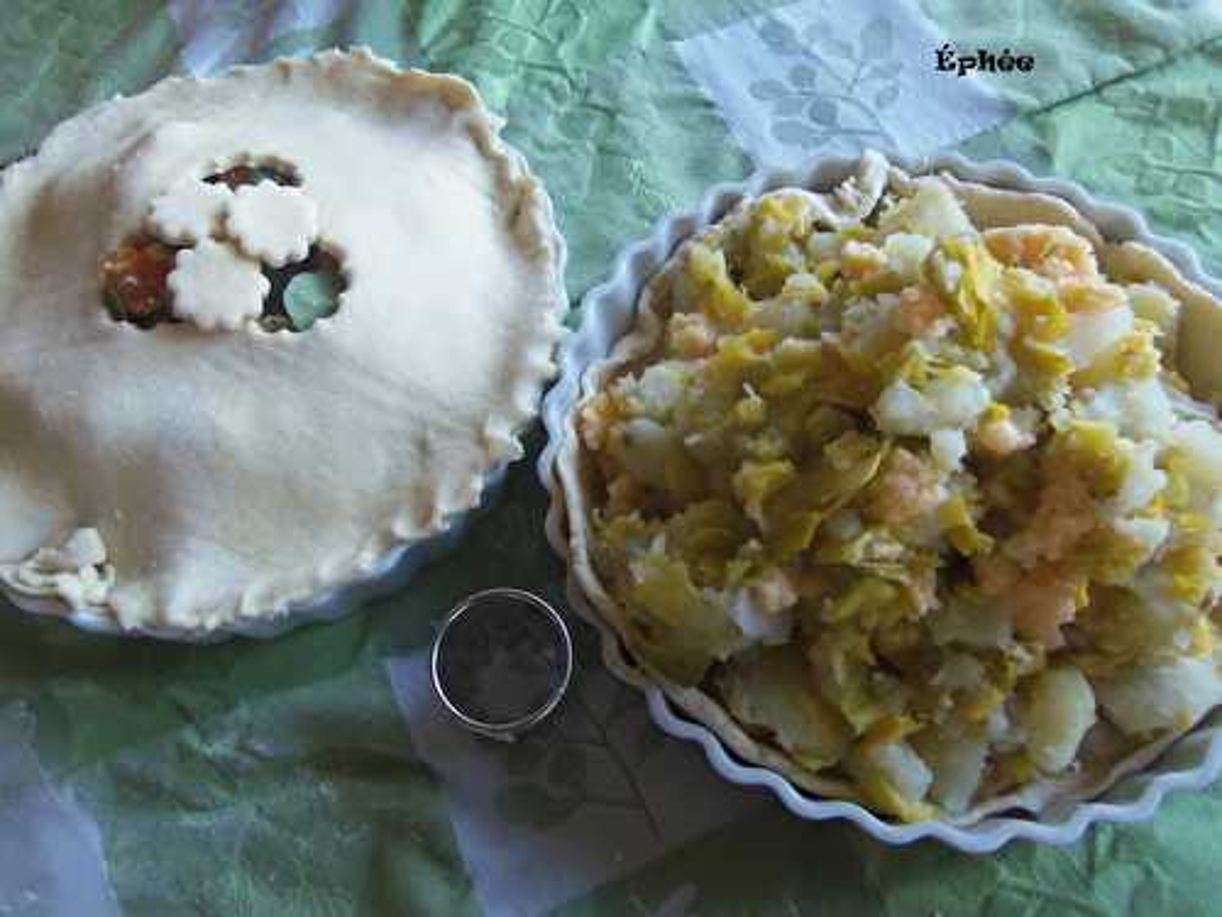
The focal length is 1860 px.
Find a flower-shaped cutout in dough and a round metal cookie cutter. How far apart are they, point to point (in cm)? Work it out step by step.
Flower-shaped cutout in dough: pixel (216, 287), depth ≈ 75.9 cm
Round metal cookie cutter: pixel (502, 661), depth ≈ 76.4 cm
Offset across the image ≈ 19.2 cm
Depth offset = 76.4 - 75.9 = 0.5 cm
Distance = √(offset across the image² + depth offset²) = √(19.2² + 0.5²) = 19.2 cm
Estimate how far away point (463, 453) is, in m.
0.75
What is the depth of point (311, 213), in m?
0.78
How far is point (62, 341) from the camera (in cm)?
76.5
